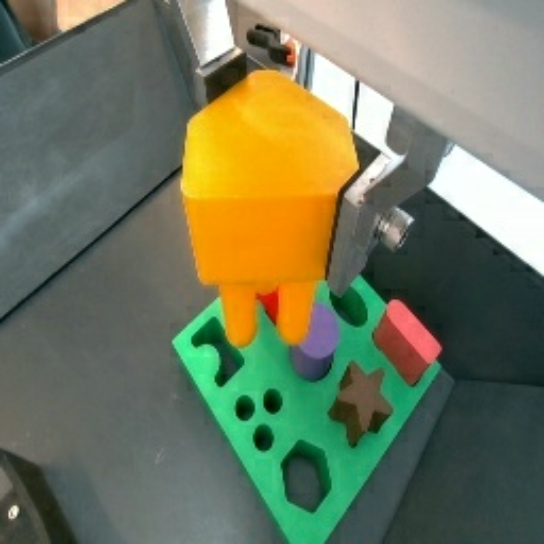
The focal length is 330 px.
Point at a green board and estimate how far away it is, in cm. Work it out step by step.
Position in the image: (270, 417)
Opposite edges: (232, 443), (382, 354)
Size in the image = √((382 − 232)² + (443 − 354)²) = 174 px
True size ≈ 19.0 cm
Distance from the camera = focal length × true size / size in the image = 330 × 19.0 / 174 = 36.0 cm
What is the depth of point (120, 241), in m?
0.52
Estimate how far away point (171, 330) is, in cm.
45.7
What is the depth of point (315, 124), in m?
0.13
